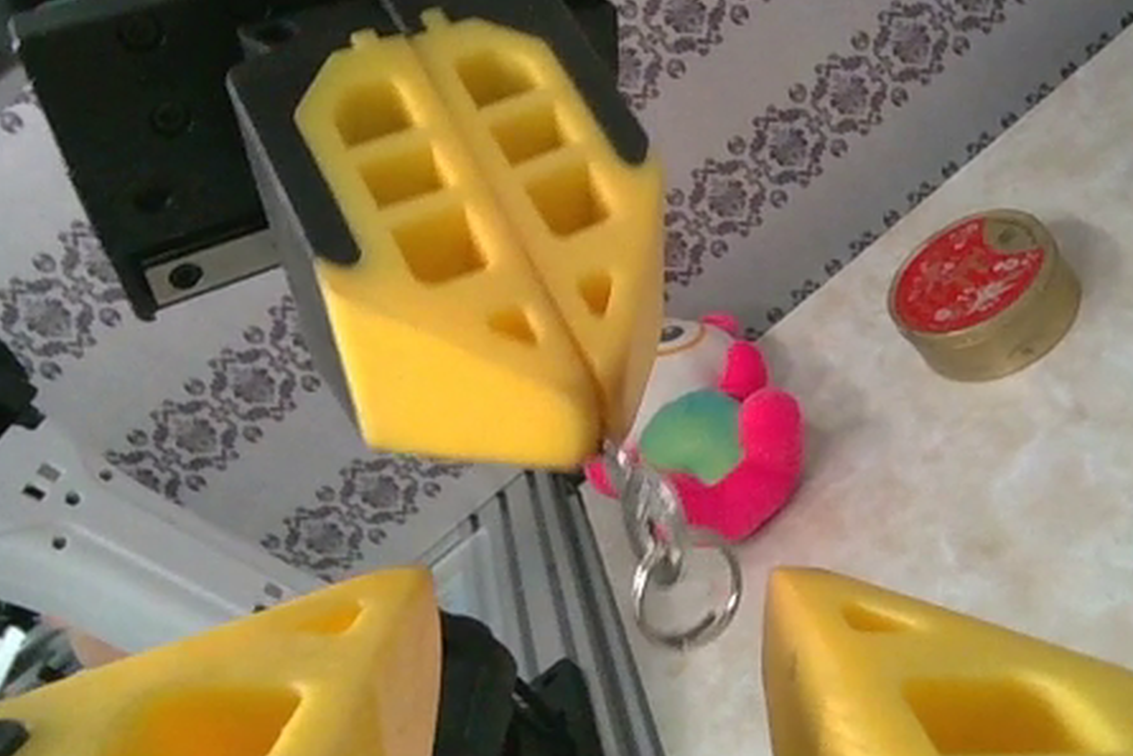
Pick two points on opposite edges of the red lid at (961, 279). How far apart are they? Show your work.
Actual size ~ 8.5 cm
Edge pixels: (899, 321), (1028, 235)
Size in the image = sqrt((1028 - 899)**2 + (321 - 235)**2) = 155 px
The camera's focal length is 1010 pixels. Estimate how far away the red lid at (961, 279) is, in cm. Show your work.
Distance = focal length * actual size / size in the image = 1010 * 8.5 / 155 = 55.4 cm
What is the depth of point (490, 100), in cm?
15.3
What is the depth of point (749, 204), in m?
0.769
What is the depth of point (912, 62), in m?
0.755
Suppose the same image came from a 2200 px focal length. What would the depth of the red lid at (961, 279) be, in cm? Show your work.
Distance = focal length * actual size / size in the image = 2200 * 8.5 / 155 = 120.6 cm
